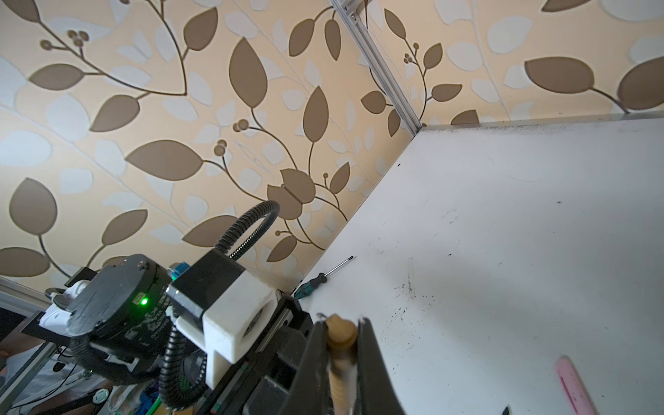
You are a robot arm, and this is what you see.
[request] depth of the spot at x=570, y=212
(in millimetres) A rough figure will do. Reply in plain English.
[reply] Around 366mm.
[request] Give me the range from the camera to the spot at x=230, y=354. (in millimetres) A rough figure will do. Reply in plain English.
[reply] It's about 115mm away.
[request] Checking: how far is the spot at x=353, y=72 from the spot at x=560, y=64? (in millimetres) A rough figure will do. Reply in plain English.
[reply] roughly 504mm
